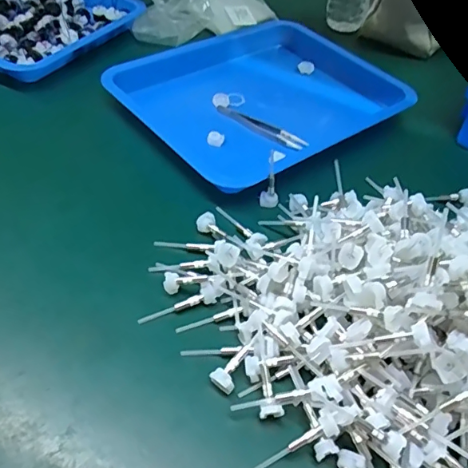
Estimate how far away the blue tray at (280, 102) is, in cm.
62.1
